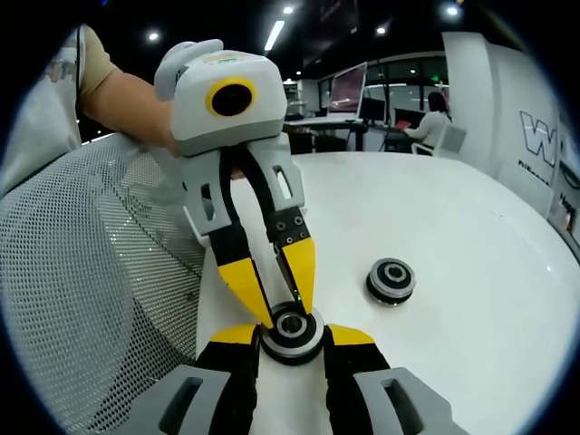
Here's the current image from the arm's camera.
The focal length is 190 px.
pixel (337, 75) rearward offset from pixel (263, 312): 55.9 cm
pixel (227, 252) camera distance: 10.6 cm
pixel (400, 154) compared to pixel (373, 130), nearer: Pixel (400, 154)
